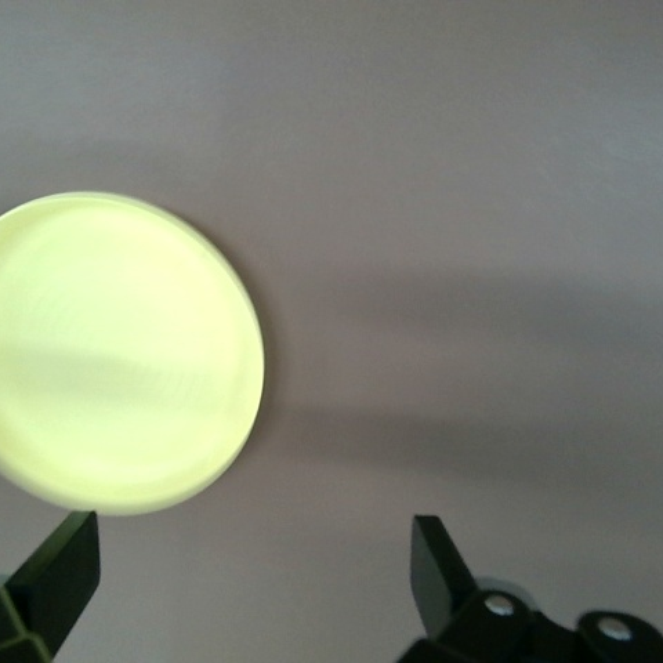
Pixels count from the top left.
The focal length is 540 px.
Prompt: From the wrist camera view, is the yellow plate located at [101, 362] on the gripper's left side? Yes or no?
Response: Yes.

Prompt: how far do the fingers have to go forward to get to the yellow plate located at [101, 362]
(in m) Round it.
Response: That'd be 0.15 m.

